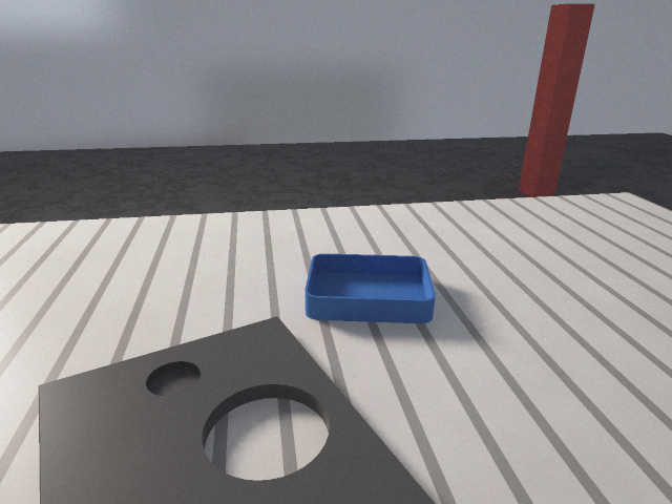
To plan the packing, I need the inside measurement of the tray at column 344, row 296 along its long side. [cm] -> 7.3 centimetres.
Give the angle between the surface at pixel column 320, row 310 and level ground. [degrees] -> 90°.
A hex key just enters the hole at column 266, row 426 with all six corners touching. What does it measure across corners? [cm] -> 5.1 centimetres.
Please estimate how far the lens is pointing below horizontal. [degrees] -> 25°.
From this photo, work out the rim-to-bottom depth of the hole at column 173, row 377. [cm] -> 0.5 centimetres.
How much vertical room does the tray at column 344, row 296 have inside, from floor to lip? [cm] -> 1.4 centimetres.
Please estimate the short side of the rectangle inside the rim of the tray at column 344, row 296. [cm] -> 5.6 centimetres.
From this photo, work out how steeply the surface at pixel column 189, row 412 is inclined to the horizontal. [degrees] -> 0°.
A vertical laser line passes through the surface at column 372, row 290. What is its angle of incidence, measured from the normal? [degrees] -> 0°.
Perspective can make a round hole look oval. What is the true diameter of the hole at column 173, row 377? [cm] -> 2.4 centimetres.
